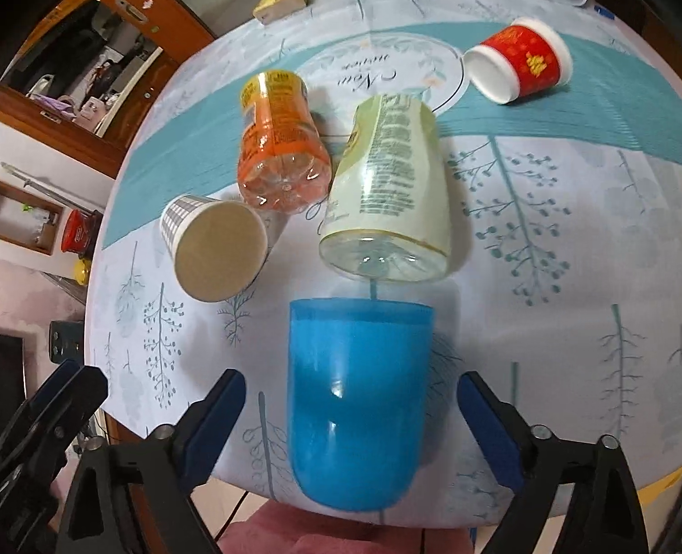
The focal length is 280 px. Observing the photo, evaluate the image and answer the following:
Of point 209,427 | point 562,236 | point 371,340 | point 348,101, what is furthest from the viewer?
point 348,101

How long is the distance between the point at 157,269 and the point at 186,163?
0.144 metres

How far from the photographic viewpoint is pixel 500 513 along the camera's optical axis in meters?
0.106

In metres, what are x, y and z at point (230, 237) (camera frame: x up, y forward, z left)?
(0.029, 0.186, 0.078)

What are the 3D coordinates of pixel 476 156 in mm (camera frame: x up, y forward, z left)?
(90, 171, -97)

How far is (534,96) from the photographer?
16.3cm

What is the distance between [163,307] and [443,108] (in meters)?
0.329

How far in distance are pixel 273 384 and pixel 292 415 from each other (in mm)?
72

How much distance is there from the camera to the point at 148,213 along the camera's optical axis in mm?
314

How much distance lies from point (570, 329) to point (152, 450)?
0.686 ft

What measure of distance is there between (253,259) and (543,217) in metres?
0.211

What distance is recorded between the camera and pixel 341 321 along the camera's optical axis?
0.359ft

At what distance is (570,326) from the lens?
12.4 centimetres

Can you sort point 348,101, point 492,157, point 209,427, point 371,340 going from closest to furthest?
point 209,427 < point 371,340 < point 492,157 < point 348,101

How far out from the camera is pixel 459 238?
0.163 meters

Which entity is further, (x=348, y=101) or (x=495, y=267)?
(x=348, y=101)

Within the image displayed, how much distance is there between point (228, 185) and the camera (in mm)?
253

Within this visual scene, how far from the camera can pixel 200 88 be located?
1.243 ft

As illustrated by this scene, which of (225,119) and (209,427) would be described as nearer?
(209,427)

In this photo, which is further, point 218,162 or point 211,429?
point 218,162

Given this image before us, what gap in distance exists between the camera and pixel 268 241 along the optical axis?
0.214 m

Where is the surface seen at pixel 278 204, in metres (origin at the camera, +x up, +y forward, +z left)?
(0.053, 0.196, 0.046)

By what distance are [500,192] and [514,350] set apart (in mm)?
104
